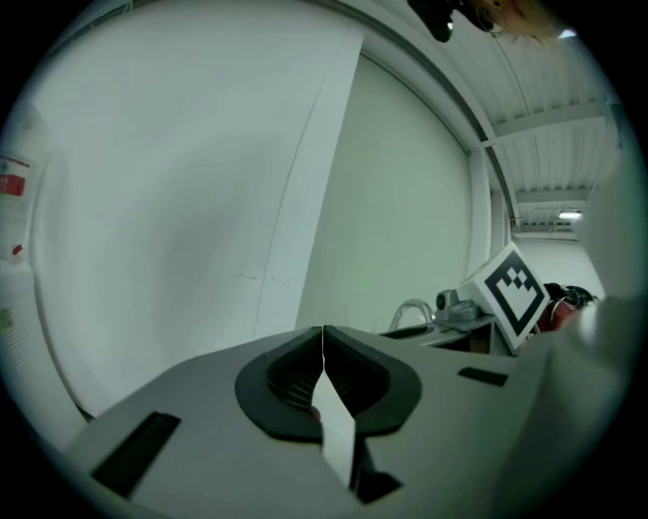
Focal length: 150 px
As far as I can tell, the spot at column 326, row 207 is 20.8 inches from the camera.
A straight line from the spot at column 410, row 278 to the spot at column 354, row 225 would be 17.2 inches long.
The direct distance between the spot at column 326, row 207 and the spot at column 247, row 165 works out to 11.8 inches.
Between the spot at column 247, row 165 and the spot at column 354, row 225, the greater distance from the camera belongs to the spot at column 354, row 225.
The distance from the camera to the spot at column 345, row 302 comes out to 22.7 inches.
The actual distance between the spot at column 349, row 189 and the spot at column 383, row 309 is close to 21.6 inches.
